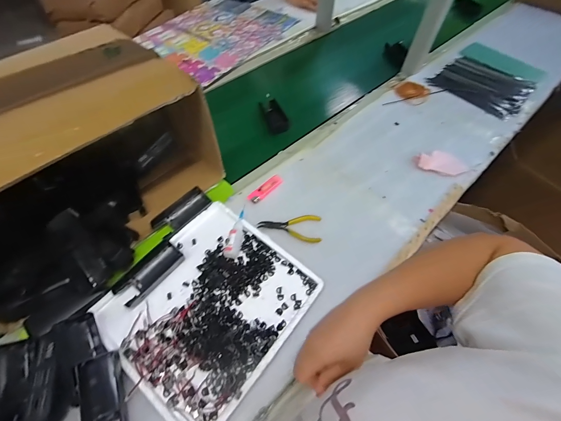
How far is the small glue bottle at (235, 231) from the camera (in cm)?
48.1
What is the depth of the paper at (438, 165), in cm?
60.4
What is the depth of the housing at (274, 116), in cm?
69.3
